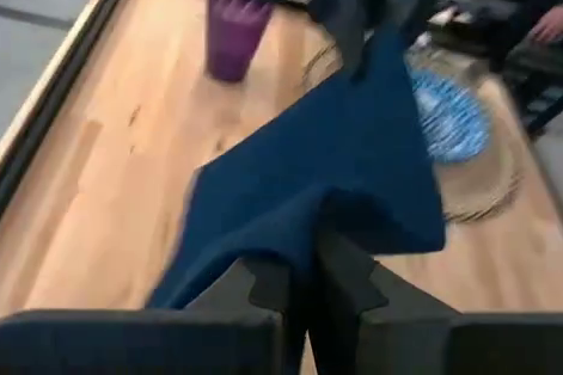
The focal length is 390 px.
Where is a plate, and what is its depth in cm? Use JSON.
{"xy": [454, 120], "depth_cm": 62.9}
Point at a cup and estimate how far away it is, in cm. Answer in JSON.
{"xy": [239, 12], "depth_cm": 51.4}
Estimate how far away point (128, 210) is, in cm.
43.2
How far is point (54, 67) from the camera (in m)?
0.52
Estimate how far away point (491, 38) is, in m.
0.81
